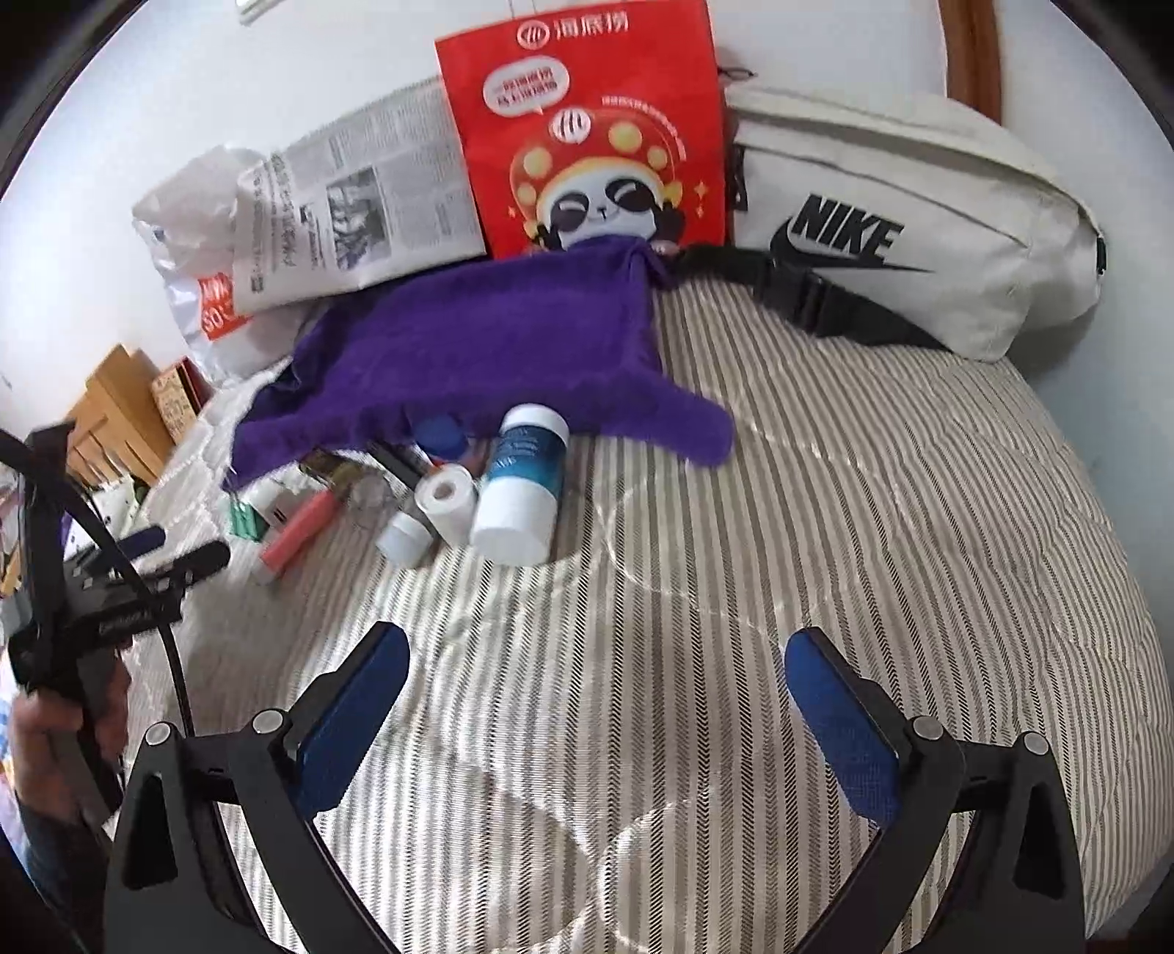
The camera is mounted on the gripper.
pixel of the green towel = No green towel visible
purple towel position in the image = x=477, y=345
